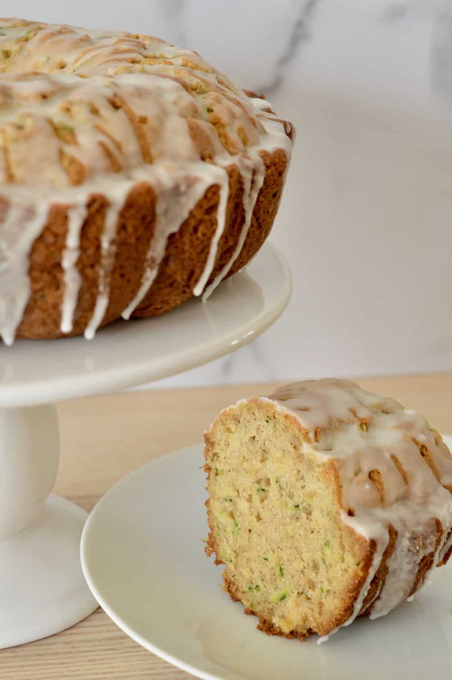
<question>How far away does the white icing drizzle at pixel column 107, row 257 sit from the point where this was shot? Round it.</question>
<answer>Approximately 51 centimeters</answer>
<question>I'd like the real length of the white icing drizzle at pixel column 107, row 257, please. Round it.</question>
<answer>Approximately 6 centimeters</answer>
